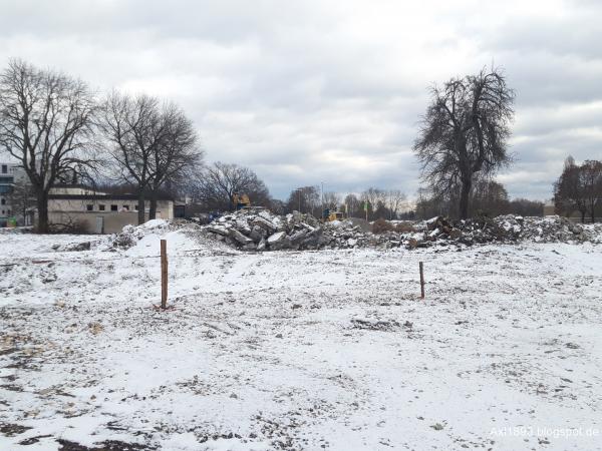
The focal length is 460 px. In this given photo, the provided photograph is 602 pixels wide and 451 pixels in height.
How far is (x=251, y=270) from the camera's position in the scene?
17.1 meters

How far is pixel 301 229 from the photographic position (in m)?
25.3

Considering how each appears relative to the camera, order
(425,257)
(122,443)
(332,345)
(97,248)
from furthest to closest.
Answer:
(97,248)
(425,257)
(332,345)
(122,443)

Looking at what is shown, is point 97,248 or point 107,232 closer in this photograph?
point 97,248

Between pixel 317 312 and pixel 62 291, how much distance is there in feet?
27.4

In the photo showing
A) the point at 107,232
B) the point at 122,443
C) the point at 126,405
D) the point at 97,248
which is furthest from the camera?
the point at 107,232

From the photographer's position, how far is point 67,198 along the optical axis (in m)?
52.2

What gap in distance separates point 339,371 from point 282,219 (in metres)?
21.4

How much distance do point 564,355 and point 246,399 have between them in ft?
16.0

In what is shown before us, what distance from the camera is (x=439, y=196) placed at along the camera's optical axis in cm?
3306

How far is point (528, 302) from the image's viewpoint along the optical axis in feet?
36.1

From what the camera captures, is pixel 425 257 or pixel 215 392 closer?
pixel 215 392

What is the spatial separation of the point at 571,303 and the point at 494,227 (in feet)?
42.2

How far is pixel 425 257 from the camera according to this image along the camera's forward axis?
19.8m

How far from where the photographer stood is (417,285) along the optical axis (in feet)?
44.3

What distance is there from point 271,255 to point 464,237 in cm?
963

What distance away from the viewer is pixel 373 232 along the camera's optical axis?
2922 centimetres

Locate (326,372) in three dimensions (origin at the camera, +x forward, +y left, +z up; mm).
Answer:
(6031, -333, -1914)

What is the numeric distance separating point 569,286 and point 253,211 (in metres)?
18.7

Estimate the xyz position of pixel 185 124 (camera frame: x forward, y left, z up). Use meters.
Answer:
(46.50, 11.63, 10.12)

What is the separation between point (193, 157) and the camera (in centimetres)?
4578

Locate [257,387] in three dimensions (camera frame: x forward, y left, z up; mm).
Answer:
(5375, 506, -1880)
